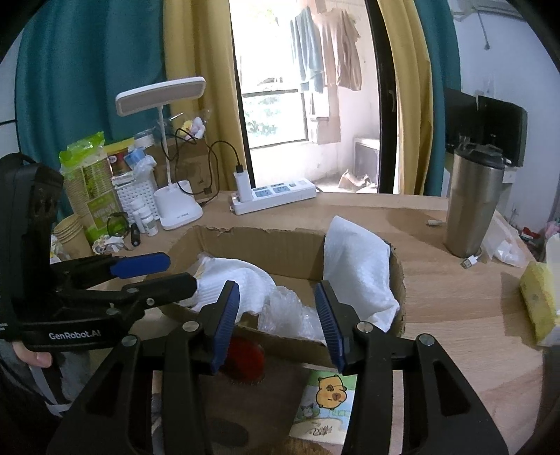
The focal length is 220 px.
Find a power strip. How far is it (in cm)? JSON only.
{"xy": [273, 195], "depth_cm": 46.1}
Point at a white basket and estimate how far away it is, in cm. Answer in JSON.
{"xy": [136, 195], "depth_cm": 43.3}
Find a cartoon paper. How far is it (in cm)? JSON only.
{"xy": [328, 395], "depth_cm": 12.6}
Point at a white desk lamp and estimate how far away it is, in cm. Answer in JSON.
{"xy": [174, 209], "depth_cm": 46.1}
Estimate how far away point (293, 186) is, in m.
0.489
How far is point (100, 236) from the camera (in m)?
0.406
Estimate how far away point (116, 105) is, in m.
0.218
